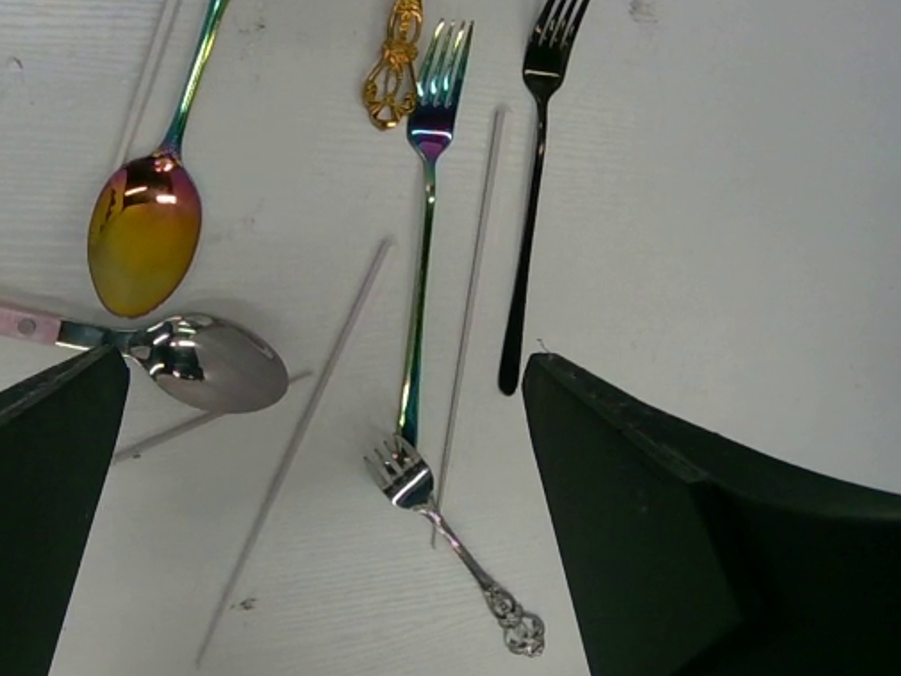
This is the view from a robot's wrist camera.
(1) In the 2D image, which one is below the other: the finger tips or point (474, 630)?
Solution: In the 2D image, point (474, 630) is below the finger tips.
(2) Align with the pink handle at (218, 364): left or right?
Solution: Left, that's it.
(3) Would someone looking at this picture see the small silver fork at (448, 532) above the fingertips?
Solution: No.
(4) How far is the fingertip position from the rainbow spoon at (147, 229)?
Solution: My estimate: 5.7 inches.
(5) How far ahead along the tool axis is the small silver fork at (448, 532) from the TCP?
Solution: About 2.2 inches, forward only.
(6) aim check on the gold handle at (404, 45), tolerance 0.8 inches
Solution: No
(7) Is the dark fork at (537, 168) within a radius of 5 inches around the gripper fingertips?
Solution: No
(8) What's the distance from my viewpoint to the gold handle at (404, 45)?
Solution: Estimated at 12.0 inches.
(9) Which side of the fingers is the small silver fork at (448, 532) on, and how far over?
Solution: From here, 2.3 inches to the right.
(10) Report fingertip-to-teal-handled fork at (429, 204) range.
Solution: The fingertips are 7.6 inches from the teal-handled fork at (429, 204).
